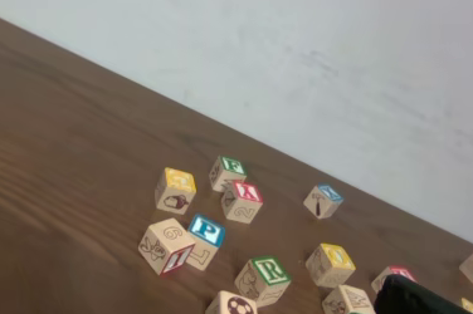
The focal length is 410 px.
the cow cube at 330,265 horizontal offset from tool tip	0.143 meters right.
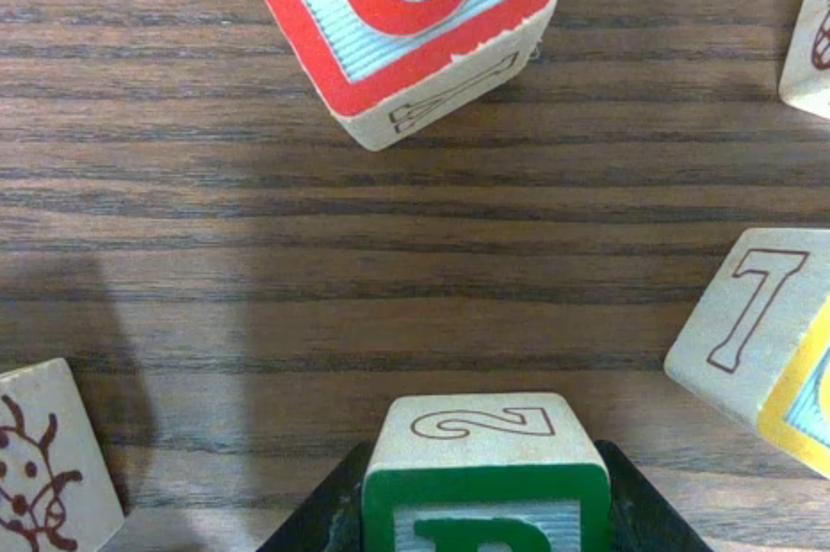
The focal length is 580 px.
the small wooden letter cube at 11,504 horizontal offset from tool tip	0.059 meters left.
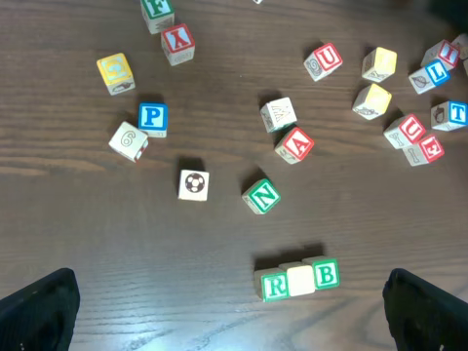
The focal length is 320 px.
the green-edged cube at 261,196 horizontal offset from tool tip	0.037 meters right.
